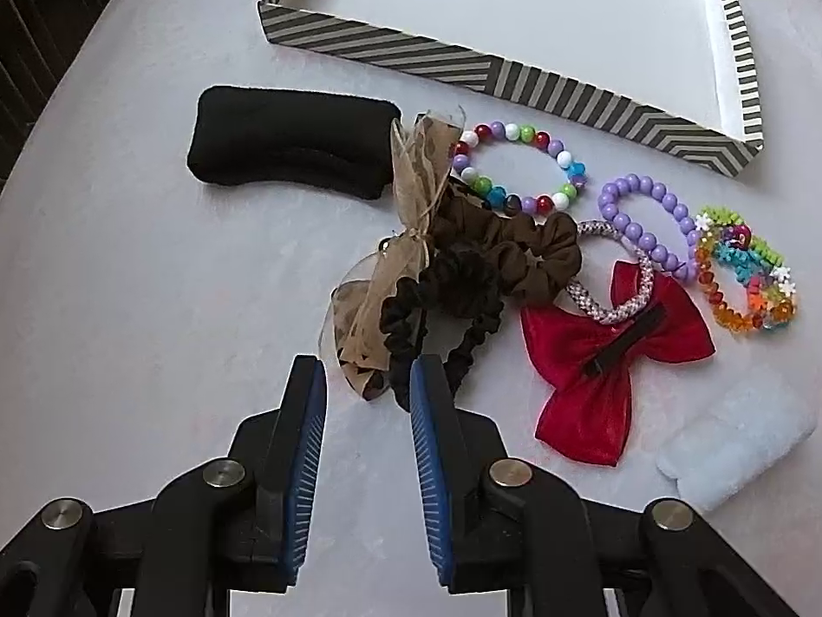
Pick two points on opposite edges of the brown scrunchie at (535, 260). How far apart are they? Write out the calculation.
Real size: about 7.2 cm
Edge pixels: (433, 223), (580, 269)
Size in pixels = sqrt((580 - 433)^2 + (269 - 223)^2) = 154 px
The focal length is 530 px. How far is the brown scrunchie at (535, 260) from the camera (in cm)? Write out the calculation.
Distance from the camera = focal length * real size / size in pixels = 530 * 7.2 / 154 = 24.8 cm
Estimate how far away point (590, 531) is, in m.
0.063
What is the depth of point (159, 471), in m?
0.209
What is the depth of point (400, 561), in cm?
19.5
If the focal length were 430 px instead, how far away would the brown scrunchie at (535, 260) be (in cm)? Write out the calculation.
Distance from the camera = focal length * real size / size in pixels = 430 * 7.2 / 154 = 20.1 cm
